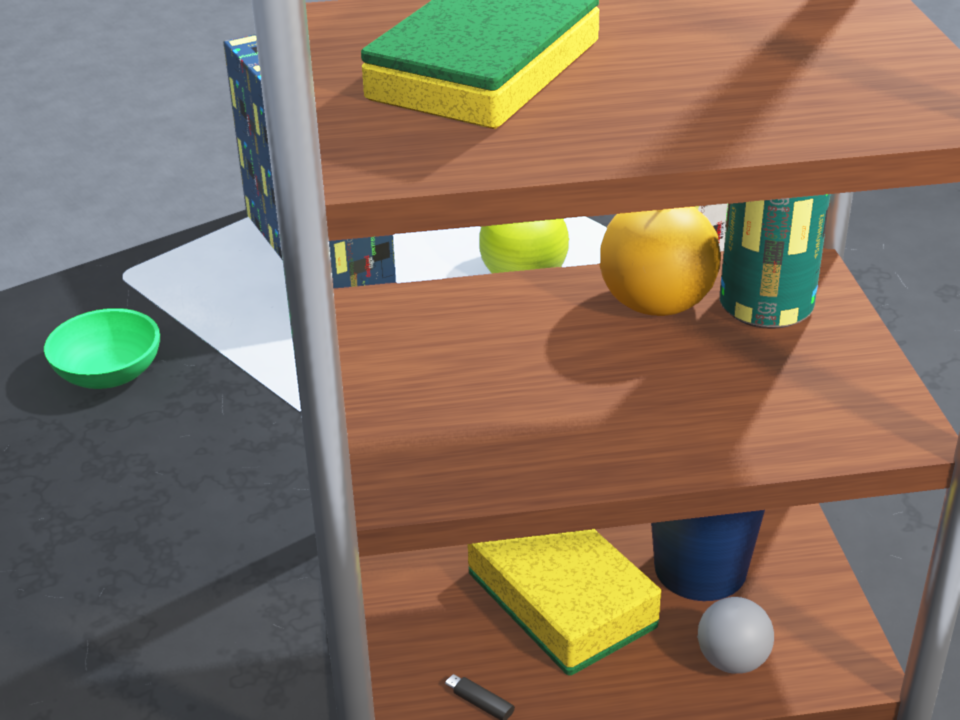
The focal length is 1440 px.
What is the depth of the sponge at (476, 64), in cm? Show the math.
Actual size ≈ 9.5 cm
Endpoints: (363, 64), (568, 64)
Size in pixels = 568 - 363 = 205 px
Distance = focal length * actual size / size in pixels = 1440 * 9.5 / 205 = 66.7 cm
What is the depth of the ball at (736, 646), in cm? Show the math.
Actual size ≈ 4.2 cm
Endpoints: (736, 597), (736, 673)
Size in pixels = 673 - 597 = 76 px
Distance = focal length * actual size / size in pixels = 1440 * 4.2 / 76 = 79.6 cm
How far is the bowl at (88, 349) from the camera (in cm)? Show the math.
Actual size ≈ 8.7 cm
Endpoints: (45, 349), (157, 349)
Size in pixels = 157 - 45 = 112 px
Distance = focal length * actual size / size in pixels = 1440 * 8.7 / 112 = 111.9 cm
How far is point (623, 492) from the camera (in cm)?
68.9
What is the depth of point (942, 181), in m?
0.604
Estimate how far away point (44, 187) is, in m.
2.857
